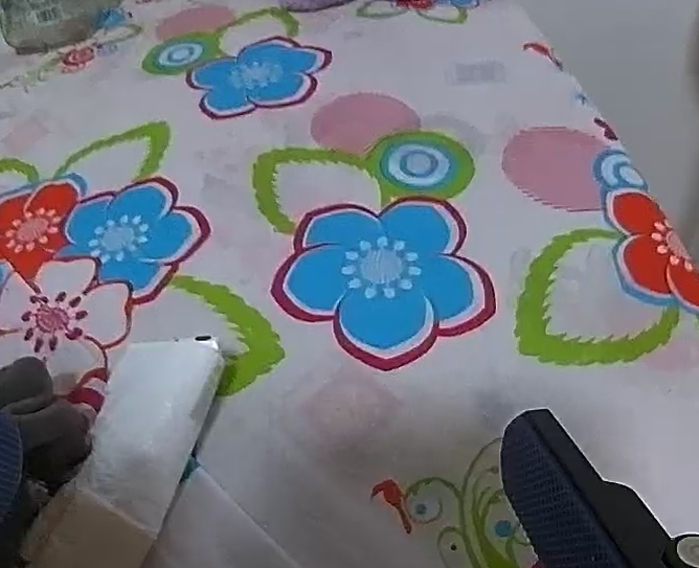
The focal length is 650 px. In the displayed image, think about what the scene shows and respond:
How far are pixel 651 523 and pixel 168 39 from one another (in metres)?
0.412

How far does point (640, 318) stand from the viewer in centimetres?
21.5

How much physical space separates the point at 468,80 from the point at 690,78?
471 mm

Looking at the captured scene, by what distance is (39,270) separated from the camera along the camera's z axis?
0.253 metres

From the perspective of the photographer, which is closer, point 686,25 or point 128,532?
point 128,532

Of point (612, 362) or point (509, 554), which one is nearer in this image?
point (509, 554)

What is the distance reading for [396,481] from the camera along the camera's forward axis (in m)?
0.182

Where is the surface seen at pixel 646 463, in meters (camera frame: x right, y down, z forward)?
(0.091, 0.055, 0.177)

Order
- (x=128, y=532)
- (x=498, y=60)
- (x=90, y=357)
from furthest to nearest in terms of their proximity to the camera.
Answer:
(x=498, y=60)
(x=90, y=357)
(x=128, y=532)

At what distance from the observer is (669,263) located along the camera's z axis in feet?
0.763

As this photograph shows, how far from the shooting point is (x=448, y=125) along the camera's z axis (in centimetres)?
30.3

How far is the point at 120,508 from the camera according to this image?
164 millimetres

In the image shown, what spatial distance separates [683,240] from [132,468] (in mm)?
851

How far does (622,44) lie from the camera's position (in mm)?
610

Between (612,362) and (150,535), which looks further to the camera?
(612,362)

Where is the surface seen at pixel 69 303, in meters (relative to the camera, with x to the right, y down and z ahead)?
(-0.110, 0.009, 0.239)

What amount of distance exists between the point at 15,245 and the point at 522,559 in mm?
244

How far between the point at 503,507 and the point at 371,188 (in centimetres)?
14.9

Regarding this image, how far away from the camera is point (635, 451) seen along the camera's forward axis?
18.0 cm

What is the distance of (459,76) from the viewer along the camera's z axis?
1.101 feet

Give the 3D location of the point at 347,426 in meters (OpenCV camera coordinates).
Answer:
(0.000, 0.044, 0.196)

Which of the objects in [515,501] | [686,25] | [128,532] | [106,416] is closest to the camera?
[515,501]

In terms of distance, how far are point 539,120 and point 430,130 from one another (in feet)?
0.183
